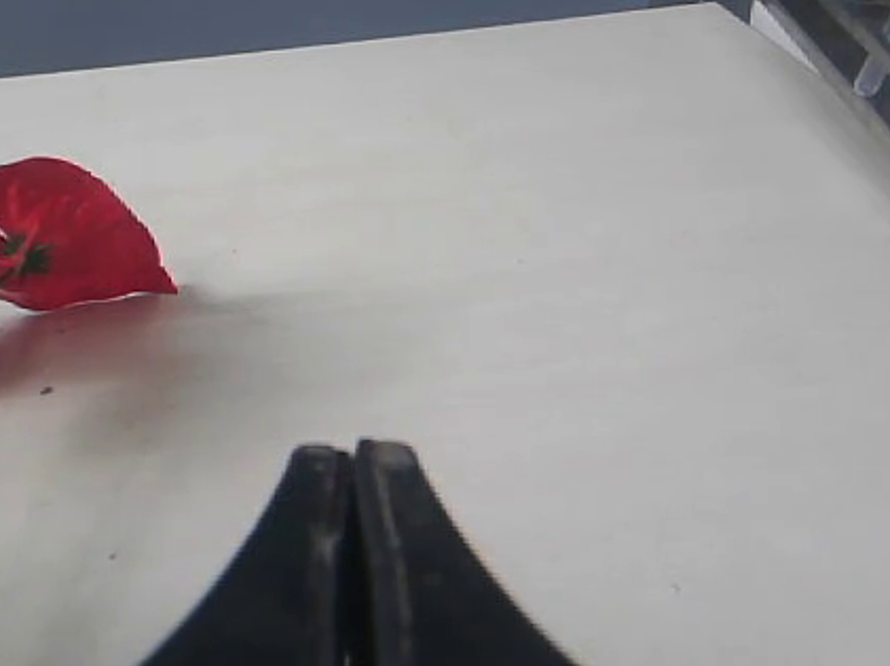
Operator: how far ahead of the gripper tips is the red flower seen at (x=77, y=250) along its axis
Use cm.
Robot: 28.5
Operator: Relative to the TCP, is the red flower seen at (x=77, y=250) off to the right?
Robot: nope
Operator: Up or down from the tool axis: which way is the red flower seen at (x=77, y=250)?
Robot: down
